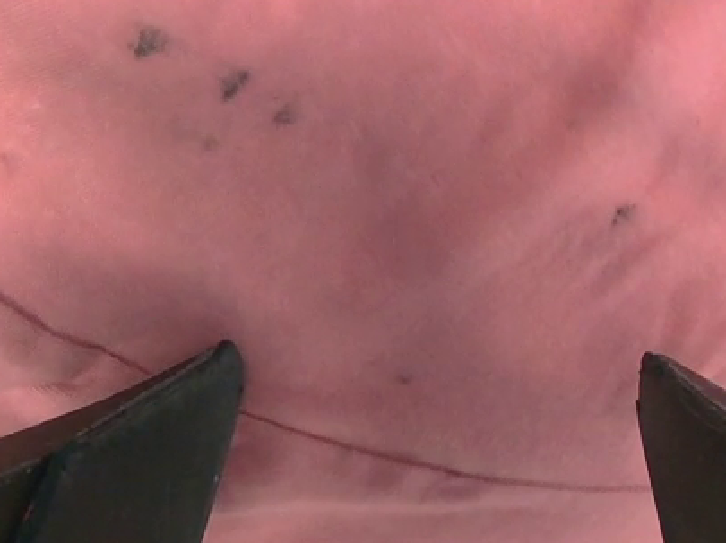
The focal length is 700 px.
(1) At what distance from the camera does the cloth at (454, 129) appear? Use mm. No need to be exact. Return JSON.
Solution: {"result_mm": 144}
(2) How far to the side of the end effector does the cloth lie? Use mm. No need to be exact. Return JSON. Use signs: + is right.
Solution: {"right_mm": 4}
